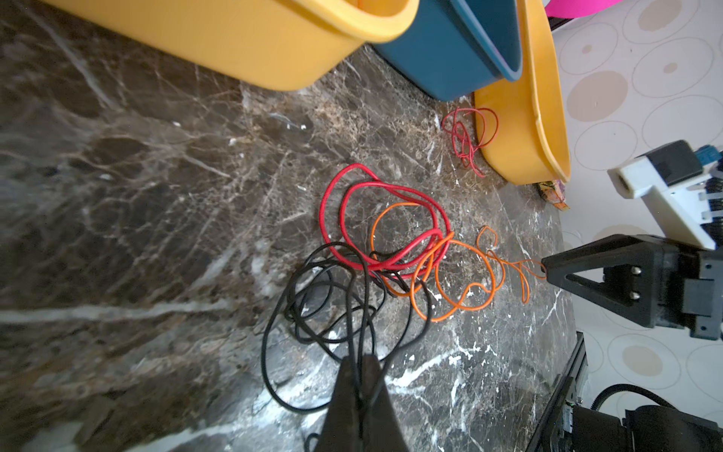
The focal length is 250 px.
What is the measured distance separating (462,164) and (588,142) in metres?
0.568

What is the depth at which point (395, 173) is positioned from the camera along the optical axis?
0.189 metres

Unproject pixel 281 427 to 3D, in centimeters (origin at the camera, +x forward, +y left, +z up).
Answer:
(11.2, 3.4, -8.4)

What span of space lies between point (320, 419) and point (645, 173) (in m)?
0.316

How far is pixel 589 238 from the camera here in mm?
603

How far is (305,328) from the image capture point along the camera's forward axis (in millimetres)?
123

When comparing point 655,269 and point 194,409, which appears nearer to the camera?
point 194,409

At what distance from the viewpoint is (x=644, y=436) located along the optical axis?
0.314 metres

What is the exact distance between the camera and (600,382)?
1.948 ft

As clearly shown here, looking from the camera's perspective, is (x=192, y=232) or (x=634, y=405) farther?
(x=634, y=405)

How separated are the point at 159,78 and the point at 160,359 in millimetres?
97

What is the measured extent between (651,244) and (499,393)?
0.188m

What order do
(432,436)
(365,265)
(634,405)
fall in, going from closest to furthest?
(365,265) < (432,436) < (634,405)

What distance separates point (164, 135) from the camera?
96 millimetres

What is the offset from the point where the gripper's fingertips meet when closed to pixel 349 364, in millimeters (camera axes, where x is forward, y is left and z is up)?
(-7, 2, 7)

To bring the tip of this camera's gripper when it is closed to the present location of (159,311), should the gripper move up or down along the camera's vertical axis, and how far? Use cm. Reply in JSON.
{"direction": "up", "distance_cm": 2.3}

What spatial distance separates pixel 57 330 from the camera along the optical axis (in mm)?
73

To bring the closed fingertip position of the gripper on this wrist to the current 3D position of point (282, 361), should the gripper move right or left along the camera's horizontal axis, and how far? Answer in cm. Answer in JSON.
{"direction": "left", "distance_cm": 3.4}

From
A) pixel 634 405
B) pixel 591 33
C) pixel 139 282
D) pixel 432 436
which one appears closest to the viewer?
pixel 139 282

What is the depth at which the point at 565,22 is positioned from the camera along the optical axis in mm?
587

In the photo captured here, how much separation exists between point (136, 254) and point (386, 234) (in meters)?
0.130

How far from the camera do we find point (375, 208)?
0.171 meters

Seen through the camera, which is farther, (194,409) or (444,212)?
(444,212)

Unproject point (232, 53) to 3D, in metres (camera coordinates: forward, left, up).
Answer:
(0.093, 0.046, 0.059)

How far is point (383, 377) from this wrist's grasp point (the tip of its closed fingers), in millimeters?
17

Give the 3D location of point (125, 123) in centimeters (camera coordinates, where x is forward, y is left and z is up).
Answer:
(8.9, 8.2, 3.4)

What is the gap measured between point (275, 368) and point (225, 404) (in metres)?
0.022
